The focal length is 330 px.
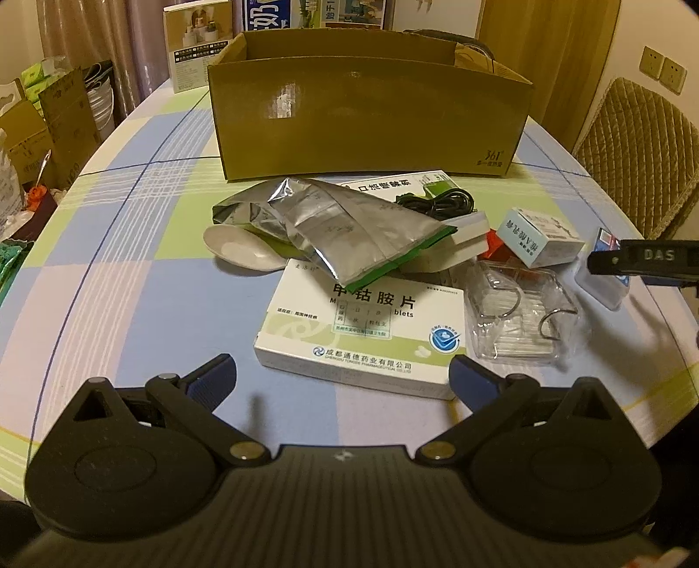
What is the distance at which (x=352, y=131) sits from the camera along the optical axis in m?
0.294

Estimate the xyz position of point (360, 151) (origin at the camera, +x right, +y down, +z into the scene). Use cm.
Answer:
(1.5, -13.0, 31.3)

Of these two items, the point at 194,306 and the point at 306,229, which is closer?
the point at 306,229

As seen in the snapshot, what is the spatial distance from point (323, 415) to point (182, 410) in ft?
0.386

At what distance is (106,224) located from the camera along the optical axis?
26.8 cm

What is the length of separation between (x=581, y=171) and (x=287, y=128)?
1.567ft

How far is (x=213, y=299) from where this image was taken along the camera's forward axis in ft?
0.731

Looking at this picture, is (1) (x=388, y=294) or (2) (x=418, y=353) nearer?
(2) (x=418, y=353)

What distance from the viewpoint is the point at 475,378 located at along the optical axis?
0.112 m

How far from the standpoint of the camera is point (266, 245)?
0.795 feet

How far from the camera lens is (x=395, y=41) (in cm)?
38.6

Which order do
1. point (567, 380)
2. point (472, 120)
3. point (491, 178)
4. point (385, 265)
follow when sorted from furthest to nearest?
1. point (491, 178)
2. point (472, 120)
3. point (567, 380)
4. point (385, 265)

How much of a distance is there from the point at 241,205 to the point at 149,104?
473mm

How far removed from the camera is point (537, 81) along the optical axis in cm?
70.0

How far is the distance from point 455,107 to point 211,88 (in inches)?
9.21

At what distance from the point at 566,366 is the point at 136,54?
71.27 inches

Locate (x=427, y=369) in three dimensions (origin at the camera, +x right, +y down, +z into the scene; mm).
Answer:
(45, 50, 174)

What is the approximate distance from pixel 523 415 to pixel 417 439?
0.362ft

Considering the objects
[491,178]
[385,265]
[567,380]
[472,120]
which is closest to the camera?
[385,265]

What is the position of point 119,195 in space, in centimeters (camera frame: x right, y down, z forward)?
(-25.7, -9.6, 29.8)

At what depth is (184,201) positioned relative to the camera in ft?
0.963

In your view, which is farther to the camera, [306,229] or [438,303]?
[438,303]

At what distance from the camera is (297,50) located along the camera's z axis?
0.380m
